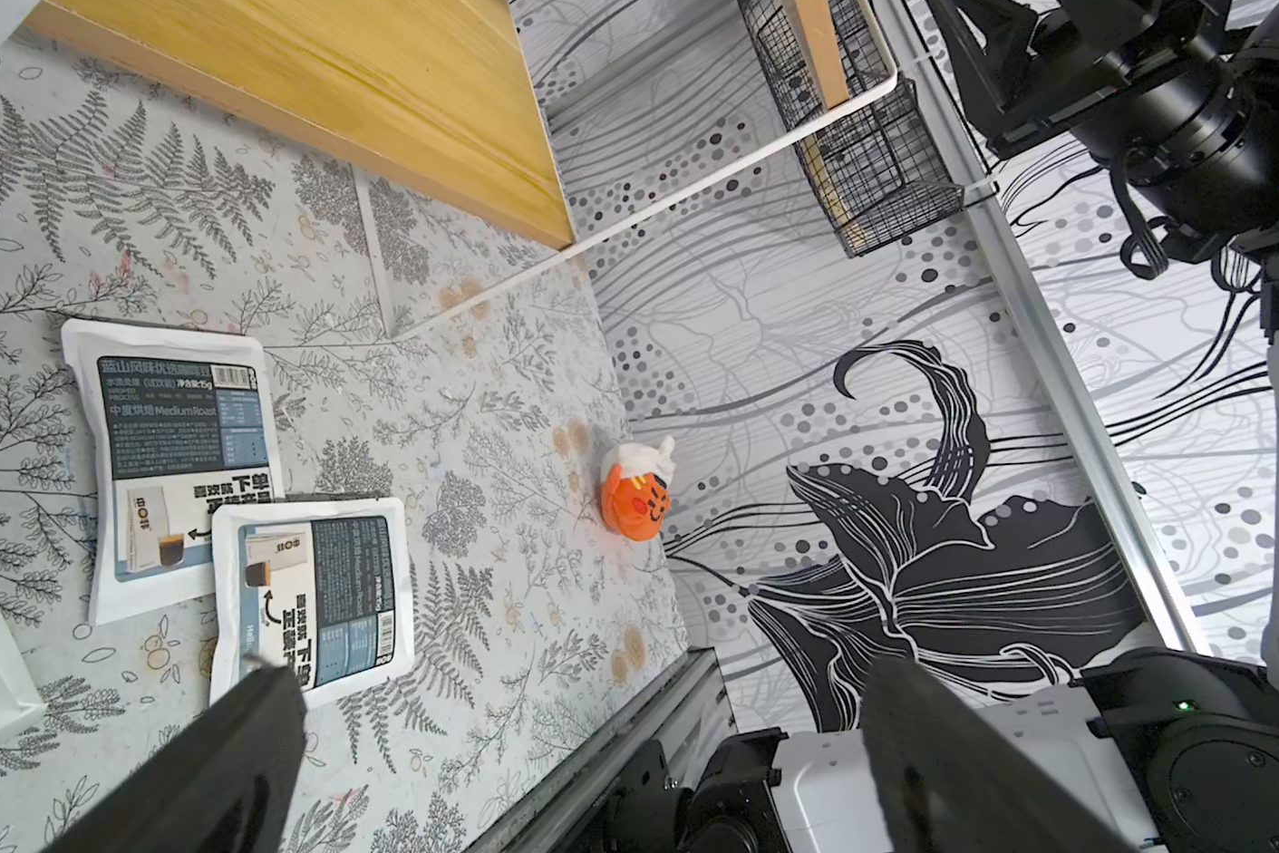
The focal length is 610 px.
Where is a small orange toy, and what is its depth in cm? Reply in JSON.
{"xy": [638, 468], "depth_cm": 62.6}
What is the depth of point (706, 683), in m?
0.715
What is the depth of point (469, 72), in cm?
34.7
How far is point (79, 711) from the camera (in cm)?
23.9
